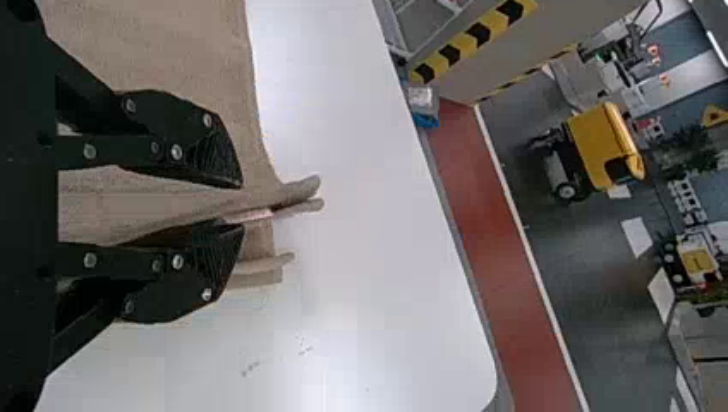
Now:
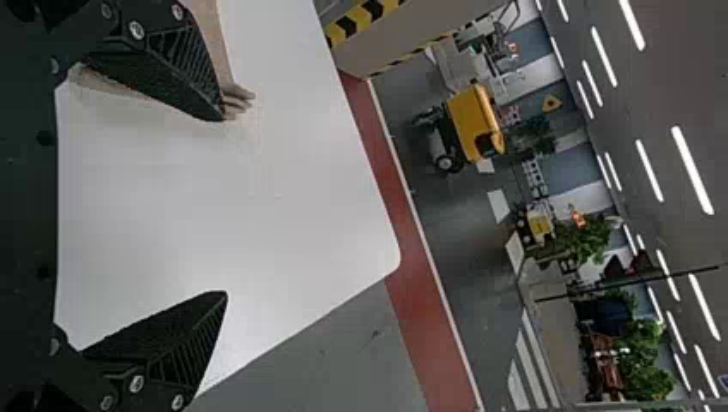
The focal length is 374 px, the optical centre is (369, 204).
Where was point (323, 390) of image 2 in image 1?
out of view
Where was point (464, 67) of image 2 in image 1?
[590, 81]
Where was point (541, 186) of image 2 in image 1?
[697, 211]
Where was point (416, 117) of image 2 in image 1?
[531, 140]
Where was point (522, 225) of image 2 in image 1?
[672, 261]
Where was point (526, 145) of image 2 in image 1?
[673, 161]
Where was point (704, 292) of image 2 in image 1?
out of view
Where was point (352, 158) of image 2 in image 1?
[430, 248]
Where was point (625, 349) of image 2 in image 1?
out of view
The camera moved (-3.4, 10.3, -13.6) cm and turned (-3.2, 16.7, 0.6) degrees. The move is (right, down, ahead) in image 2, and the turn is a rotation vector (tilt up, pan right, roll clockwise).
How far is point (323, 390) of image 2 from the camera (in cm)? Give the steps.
In image 1: out of view, so can't triangulate
Depth ~ 166.6 cm
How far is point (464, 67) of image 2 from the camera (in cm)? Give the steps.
In image 1: (590, 81)
Lens distortion: small
With the camera's turn undone = (590, 81) rotated by (3.2, -16.7, -0.6) degrees = (463, 71)
Shift in y = 71 - 67 = 4 px, too small to triangulate
Depth ~ 651.5 cm
